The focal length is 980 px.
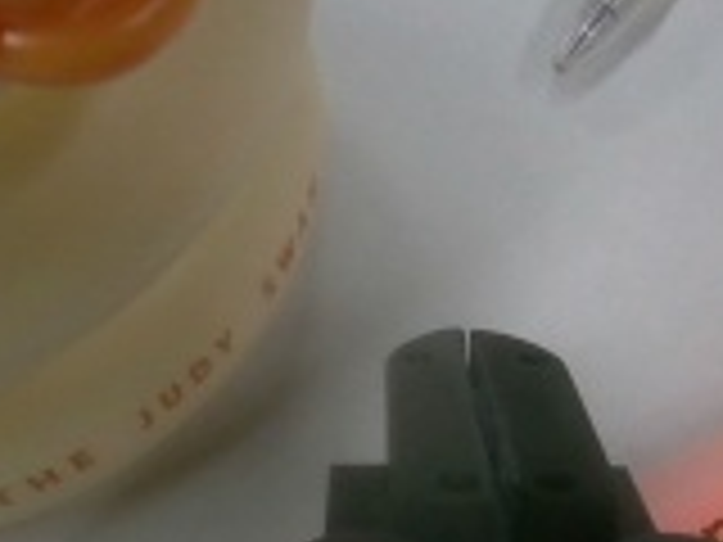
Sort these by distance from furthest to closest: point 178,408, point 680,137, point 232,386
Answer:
point 680,137
point 232,386
point 178,408

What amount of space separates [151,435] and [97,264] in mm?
33

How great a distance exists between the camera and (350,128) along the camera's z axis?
0.151m

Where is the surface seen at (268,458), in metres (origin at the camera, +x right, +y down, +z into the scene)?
(-0.012, 0.024, 0.126)

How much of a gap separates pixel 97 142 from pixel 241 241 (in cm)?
3.5

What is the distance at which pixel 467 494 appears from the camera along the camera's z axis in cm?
7.6

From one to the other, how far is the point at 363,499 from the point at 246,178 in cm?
3.8

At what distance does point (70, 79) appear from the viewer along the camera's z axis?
59mm

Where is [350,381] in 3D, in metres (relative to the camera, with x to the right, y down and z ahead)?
(-0.001, 0.015, 0.131)

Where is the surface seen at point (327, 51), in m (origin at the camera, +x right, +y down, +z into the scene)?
(-0.005, -0.034, 0.157)

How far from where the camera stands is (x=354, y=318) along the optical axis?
0.136 metres

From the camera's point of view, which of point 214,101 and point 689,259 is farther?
point 689,259

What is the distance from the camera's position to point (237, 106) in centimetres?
8.7

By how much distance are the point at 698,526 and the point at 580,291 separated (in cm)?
4.0

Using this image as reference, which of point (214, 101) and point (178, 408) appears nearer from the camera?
point (214, 101)

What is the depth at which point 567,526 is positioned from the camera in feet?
0.248

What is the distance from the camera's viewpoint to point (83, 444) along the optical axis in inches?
4.03

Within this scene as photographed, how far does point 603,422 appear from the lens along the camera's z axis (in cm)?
12.9

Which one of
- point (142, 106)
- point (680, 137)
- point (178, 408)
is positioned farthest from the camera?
point (680, 137)

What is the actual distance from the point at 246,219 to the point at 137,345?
1.8 cm

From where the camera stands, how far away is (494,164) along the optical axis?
0.148m
